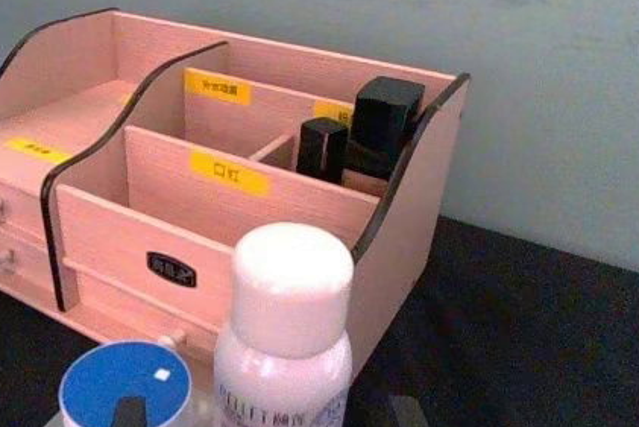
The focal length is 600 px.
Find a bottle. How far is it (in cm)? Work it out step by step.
Location: (281, 371)
Edges: (214, 381), (347, 383)
Apparent span = √((347 − 214)² + (383 − 381)²) = 133 px
Real span ≈ 4.0 cm
Depth = focal length × real span / apparent span = 600 × 4.0 / 133 = 18.0 cm
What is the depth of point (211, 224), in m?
0.34
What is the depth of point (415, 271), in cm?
39.0
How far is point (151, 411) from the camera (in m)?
0.24
